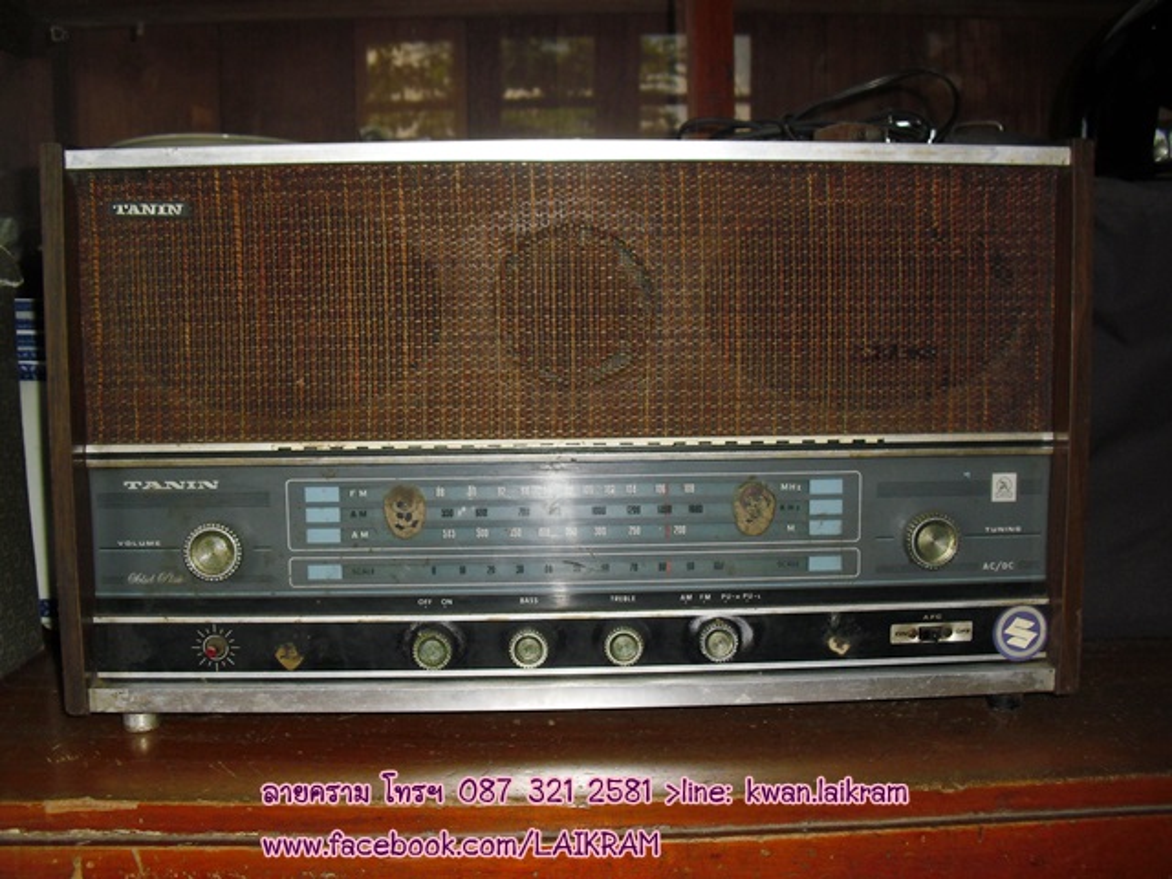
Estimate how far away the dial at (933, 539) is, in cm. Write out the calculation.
Endpoints: (932, 514), (932, 570)
Physical span ≈ 3.4 cm
Span in pixels = 570 - 514 = 56 px
Focal length ≈ 1220 px
Distance from the camera = focal length · physical span / span in pixels = 1220 · 3.4 / 56 = 74.1 cm
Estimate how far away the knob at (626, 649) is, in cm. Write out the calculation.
Endpoints: (603, 646), (644, 646)
Physical span ≈ 2.5 cm
Span in pixels = 644 - 603 = 41 px
Distance from the camera = focal length · physical span / span in pixels = 1220 · 2.5 / 41 = 74.4 cm
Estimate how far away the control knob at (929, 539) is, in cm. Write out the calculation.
Endpoints: (932, 514), (932, 570)
Physical span ≈ 3.4 cm
Span in pixels = 570 - 514 = 56 px
Distance from the camera = focal length · physical span / span in pixels = 1220 · 3.4 / 56 = 74.1 cm
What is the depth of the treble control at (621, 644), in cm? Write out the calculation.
Endpoints: (624, 625), (624, 667)
Physical span ≈ 2.5 cm
Span in pixels = 667 - 625 = 42 px
Distance from the camera = focal length · physical span / span in pixels = 1220 · 2.5 / 42 = 72.6 cm
